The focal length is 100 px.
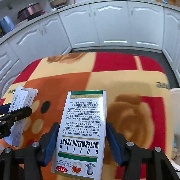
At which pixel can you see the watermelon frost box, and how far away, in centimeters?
(82,135), 8.8 centimeters

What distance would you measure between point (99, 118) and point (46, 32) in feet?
3.88

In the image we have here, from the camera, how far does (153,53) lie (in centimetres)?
112.0

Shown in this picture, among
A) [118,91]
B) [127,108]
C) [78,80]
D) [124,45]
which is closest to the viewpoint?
[127,108]

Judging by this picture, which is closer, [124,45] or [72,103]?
[72,103]

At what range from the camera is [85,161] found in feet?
0.23

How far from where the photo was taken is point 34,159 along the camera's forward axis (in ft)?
0.16

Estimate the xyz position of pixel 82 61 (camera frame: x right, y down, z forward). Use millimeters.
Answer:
(-21, -92, 314)

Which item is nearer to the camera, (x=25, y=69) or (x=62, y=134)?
(x=62, y=134)

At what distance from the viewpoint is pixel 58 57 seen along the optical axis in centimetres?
37.7

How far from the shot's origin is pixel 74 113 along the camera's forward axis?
10.7 centimetres

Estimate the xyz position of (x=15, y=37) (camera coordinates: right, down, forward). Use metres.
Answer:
(-0.600, -0.465, 0.573)

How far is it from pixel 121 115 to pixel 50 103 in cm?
16.5

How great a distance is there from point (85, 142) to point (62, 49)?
54.80 inches

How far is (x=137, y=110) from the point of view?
0.17 meters

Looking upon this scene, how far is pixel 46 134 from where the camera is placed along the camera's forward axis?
81mm

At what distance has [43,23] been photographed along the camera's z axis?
85.1 cm

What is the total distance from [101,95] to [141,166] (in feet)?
0.43
